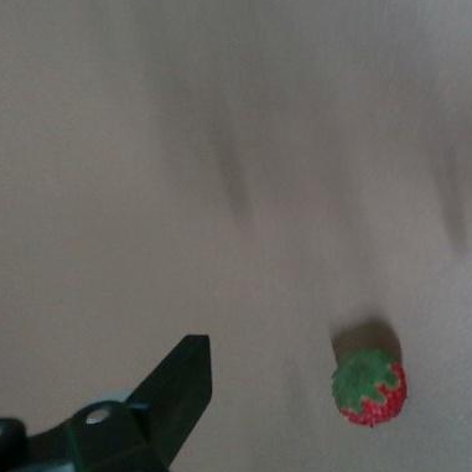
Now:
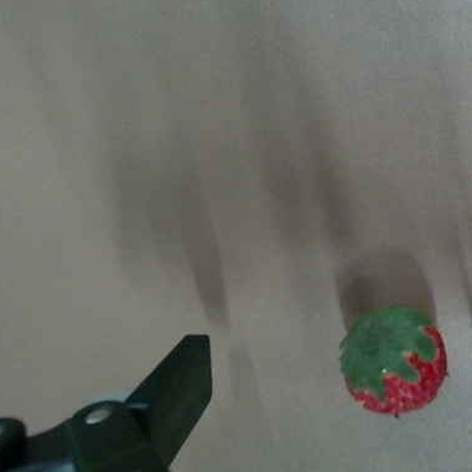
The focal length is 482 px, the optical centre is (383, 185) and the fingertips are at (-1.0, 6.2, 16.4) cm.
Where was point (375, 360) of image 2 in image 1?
[356, 389]
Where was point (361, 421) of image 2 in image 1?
[347, 429]
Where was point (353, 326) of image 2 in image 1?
[341, 362]
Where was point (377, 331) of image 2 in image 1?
[357, 367]
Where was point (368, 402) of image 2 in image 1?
[351, 417]
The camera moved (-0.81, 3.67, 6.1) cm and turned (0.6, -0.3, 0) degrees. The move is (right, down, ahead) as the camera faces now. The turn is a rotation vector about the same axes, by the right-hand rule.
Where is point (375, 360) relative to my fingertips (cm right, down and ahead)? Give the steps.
Same point in image 1: (356, 389)
Lens distortion: small
Corrected for the turn = (356, 389) rotated by (-0.6, 0.3, 0) degrees = (358, 395)
Disparity in y = 395 - 360 = 35 px
Pixels from centre = 395 - 185 = 210 px
Depth = (focal length × move down - pixels from centre × move ahead) / disparity = (482 × 3.67 - 210 × 6.1) / 35 = (1768.94 - 1281) / 35 = 487.94 / 35 = 13.9 cm
Right of the camera = (x - centre x) × depth / focal length = (375 - 383) × 13.9 / 482 = -0.2 cm
Down from the camera = (y - centre y) × depth / focal length = (360 - 185) × 13.9 / 482 = 5.0 cm
From the fingertips = (right, down, depth) - fingertips = (-0.2, 5.0, 13.9) - (-1.0, 6.2, 16.4) = (0.8, -1.2, -2.5) cm
Would closing now pinch that exact spot? maybe
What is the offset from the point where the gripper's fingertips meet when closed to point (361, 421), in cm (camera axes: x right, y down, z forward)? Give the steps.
Same point in image 1: (347, 429)
Lens distortion: small
Corrected for the turn = (347, 429) rotated by (-0.6, 0.3, 0) degrees = (349, 435)
Disparity in y = 435 - 421 = 14 px
Pixels from centre = 435 - 185 = 250 px
Depth = (focal length × move down - pixels from centre × move ahead) / disparity = (482 × 3.67 - 250 × 6.1) / 14 = (1768.94 - 1525) / 14 = 243.94 / 14 = 17.4 cm
Right of the camera = (x - centre x) × depth / focal length = (361 - 383) × 17.4 / 482 = -0.8 cm
Down from the camera = (y - centre y) × depth / focal length = (421 - 185) × 17.4 / 482 = 8.5 cm
From the fingertips = (right, down, depth) - fingertips = (-0.8, 8.5, 17.4) - (-1.0, 6.2, 16.4) = (0.2, 2.3, 1.0) cm
Would closing now pinch that exact spot? no
